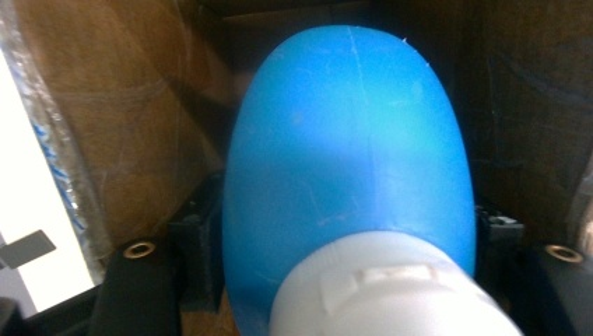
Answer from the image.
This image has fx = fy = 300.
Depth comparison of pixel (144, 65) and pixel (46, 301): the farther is pixel (46, 301).
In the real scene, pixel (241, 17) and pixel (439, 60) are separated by 13 centimetres, point to point.
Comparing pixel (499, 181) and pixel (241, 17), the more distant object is pixel (241, 17).
